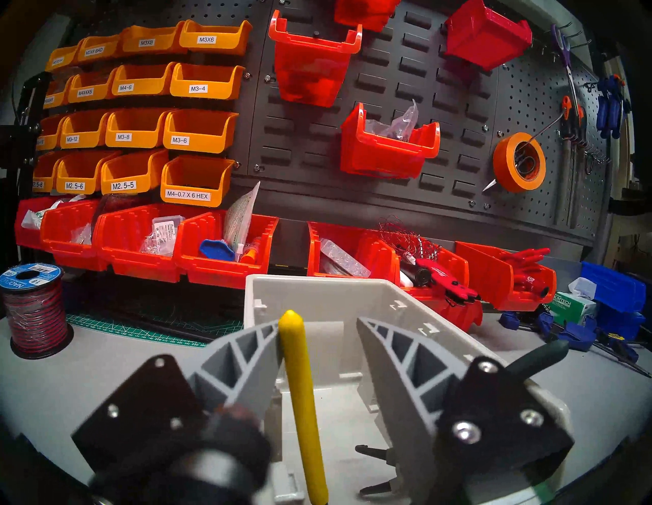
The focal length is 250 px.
Input: Report the depth value at the surface at [312, 218]. Measure in centimetres. Roughly is fine.
Output: 46 cm
Input: How far away does the yellow-handled pliers at [300, 388] sit from the point where this was shot (centimetres)? Roughly is fine.
Output: 11 cm
Input: how far is the yellow-handled pliers at [300, 388] from the surface at [547, 124] in real life
Measure in centimetres. Roughly is fine.
Output: 71 cm
Input: From the camera, how far is the surface at [444, 173] (centimetres)? Roughly is fine.
Output: 46 cm
